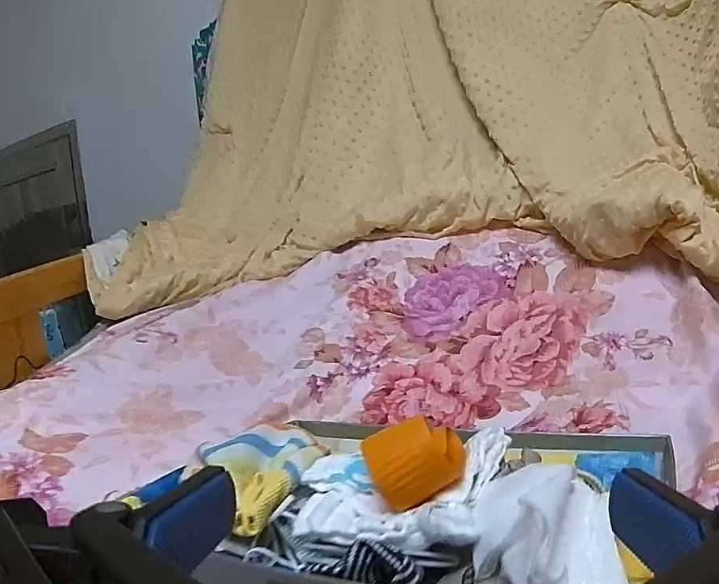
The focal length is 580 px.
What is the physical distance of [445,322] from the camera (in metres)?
0.691

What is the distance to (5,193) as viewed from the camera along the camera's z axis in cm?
178.4

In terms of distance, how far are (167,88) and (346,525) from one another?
56.08 inches

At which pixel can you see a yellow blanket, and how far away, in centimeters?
[495, 59], 90.9 centimeters

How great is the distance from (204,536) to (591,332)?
585mm

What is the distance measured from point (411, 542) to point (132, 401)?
0.372 meters

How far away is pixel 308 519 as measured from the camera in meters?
0.306

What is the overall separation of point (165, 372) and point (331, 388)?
0.605 ft

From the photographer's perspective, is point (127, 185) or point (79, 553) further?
point (127, 185)

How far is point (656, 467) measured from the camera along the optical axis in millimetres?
396

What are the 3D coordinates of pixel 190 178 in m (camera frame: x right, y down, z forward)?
(-0.363, -0.243, 1.207)

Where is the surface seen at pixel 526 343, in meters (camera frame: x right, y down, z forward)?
(0.185, 0.056, 0.632)

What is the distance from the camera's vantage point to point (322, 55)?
1.056 meters

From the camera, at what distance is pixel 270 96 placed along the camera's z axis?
45.92 inches

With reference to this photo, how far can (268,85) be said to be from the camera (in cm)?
117.4

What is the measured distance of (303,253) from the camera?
0.867m

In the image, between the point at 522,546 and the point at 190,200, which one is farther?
the point at 190,200

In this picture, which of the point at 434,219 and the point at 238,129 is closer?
the point at 434,219
